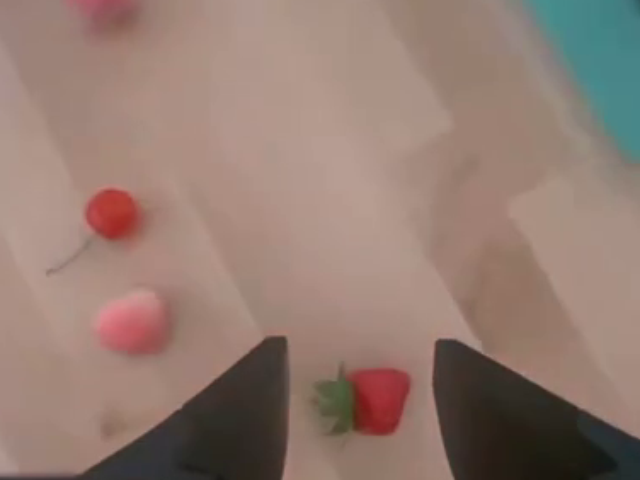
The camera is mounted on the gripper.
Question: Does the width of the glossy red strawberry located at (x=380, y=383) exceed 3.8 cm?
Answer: no

